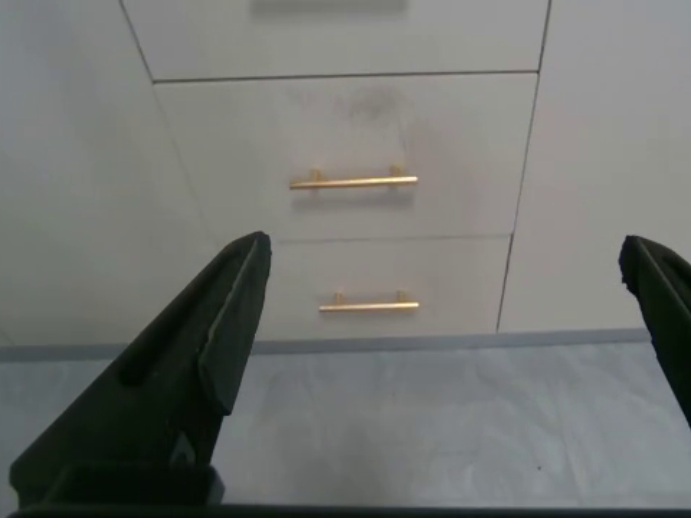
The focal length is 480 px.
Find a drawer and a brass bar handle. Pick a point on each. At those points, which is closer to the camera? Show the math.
Drawer: pixel (222, 38), depth ≈ 44.8 cm
Brass bar handle: pixel (398, 179), depth ≈ 54.9 cm
Depths: 44.8 < 54.9
Closer: drawer
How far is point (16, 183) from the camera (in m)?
0.570
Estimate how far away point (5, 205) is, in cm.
59.5
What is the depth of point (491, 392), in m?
0.811
